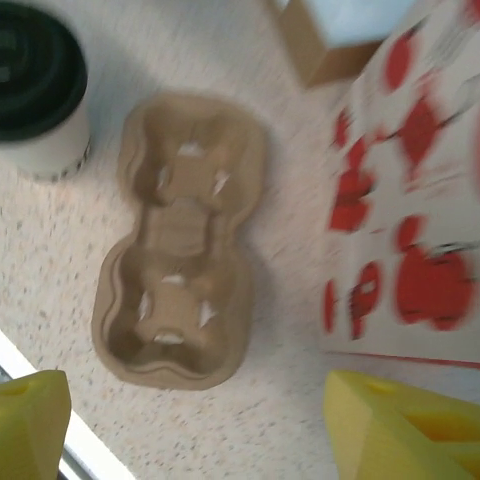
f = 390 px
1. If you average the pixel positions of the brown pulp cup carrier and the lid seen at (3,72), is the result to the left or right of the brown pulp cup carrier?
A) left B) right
A
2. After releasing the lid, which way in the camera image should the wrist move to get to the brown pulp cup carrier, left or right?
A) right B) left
A
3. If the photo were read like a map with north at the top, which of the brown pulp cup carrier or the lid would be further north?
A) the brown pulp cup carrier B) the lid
B
